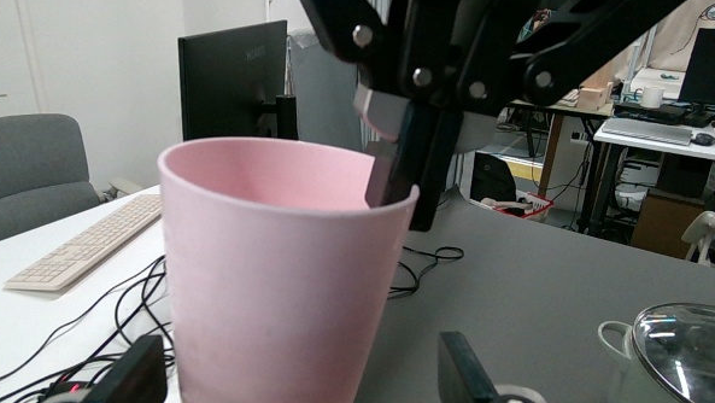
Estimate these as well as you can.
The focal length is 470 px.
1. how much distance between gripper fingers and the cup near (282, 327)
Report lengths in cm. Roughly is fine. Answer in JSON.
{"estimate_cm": 2}
